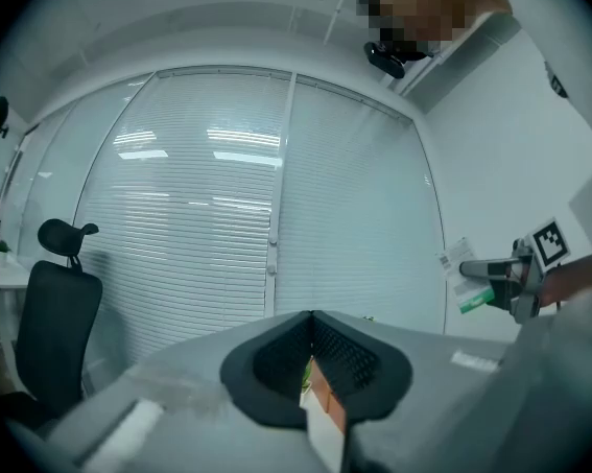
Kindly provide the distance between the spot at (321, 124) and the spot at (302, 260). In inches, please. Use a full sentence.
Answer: Between the spot at (321, 124) and the spot at (302, 260), the distance is 28.2in.
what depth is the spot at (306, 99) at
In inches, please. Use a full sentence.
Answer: In this image, the depth of the spot at (306, 99) is roughly 29.1in.
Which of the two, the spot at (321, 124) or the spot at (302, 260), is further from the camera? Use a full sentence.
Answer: Comparing how far the spot at (321, 124) and the spot at (302, 260) are from the camera, the farther is the spot at (321, 124).
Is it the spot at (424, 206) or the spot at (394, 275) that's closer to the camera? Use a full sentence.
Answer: Of the spot at (394, 275) and the spot at (424, 206), the one nearer the lens is the spot at (394, 275).
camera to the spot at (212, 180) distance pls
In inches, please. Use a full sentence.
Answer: The camera is separated from the spot at (212, 180) by 23.0in.
